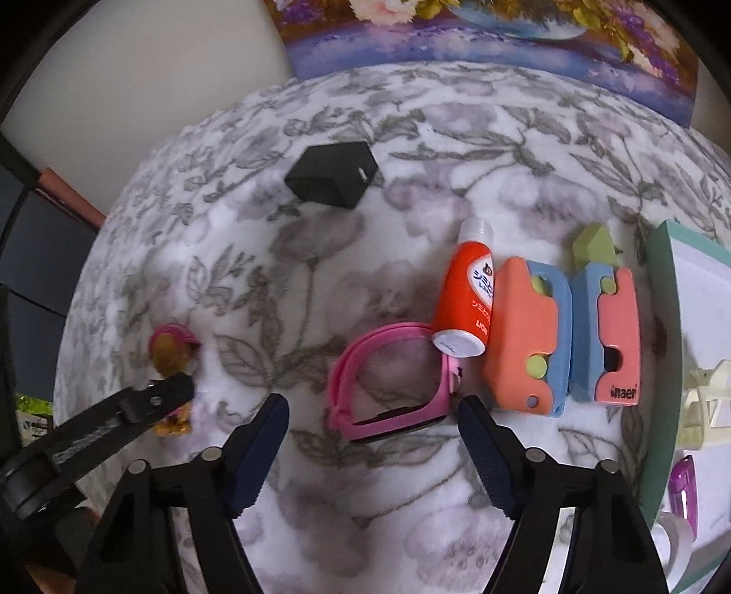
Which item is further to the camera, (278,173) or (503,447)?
(278,173)

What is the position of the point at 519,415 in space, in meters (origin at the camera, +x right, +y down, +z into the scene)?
(0.070, 0.044, 0.114)

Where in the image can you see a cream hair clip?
(706, 402)

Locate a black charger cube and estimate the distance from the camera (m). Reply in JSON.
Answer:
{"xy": [334, 176], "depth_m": 0.151}

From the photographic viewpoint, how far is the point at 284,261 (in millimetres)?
178

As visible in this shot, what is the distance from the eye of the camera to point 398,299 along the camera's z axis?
14.8 cm

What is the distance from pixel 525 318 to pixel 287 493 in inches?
5.87

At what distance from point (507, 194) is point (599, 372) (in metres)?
0.117

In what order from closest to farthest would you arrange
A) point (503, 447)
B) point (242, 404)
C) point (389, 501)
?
1. point (503, 447)
2. point (389, 501)
3. point (242, 404)

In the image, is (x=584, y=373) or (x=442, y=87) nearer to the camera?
(x=584, y=373)

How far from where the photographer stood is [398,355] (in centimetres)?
13.9

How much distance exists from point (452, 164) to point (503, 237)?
67 millimetres

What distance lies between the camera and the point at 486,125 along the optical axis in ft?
0.548

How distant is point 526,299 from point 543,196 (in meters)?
0.086

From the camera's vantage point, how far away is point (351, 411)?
134mm

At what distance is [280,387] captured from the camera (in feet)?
0.495

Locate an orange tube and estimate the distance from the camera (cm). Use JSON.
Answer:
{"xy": [466, 302], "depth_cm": 10.7}

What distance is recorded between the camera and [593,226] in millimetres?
118

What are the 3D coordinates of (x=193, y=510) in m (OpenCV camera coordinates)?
(-0.043, 0.046, 0.047)

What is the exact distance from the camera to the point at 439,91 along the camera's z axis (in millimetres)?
200

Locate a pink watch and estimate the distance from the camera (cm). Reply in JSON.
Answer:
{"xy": [393, 379], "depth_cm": 13.6}
